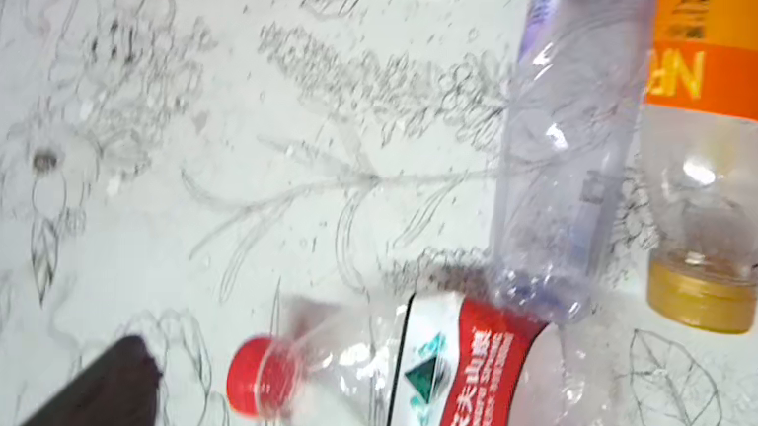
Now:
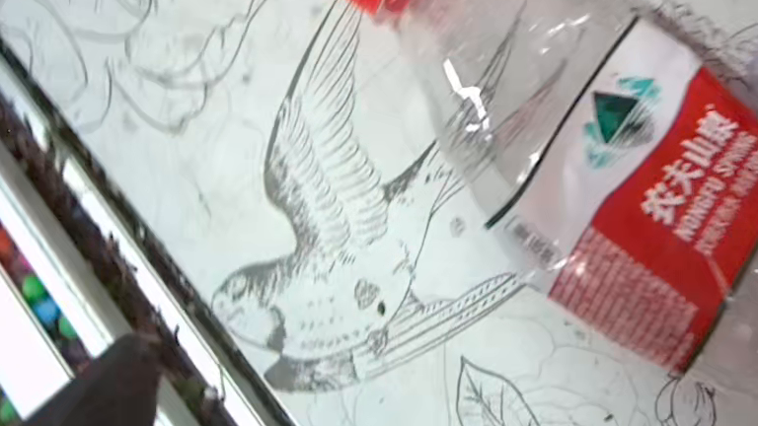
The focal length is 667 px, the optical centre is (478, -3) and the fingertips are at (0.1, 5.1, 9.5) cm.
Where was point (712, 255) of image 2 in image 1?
out of view
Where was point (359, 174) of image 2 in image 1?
out of view
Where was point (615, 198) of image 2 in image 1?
out of view
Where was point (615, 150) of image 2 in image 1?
[434, 405]
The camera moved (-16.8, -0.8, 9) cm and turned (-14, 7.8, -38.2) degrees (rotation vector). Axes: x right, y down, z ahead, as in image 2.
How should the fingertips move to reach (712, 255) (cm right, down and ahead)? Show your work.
In image 1: out of view, so can't triangulate
Estimated depth ≈ 17.8 cm
Right of the camera ≈ 6.2 cm
Down from the camera ≈ 6.4 cm
Offset = (right, down, depth) − fingertips = (6.2, 6.4, 17.8) − (0.1, 5.1, 9.5) = (6.1, 1.3, 8.3) cm
Between the fingers? no
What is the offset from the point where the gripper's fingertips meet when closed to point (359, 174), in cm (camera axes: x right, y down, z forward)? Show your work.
In image 1: out of view, so can't triangulate
Estimated depth ≈ 23.6 cm
Right of the camera ≈ -4.2 cm
Down from the camera ≈ 5.8 cm
Offset = (right, down, depth) − fingertips = (-4.2, 5.8, 23.6) − (0.1, 5.1, 9.5) = (-4.3, 0.7, 14.1) cm
Between the fingers? no
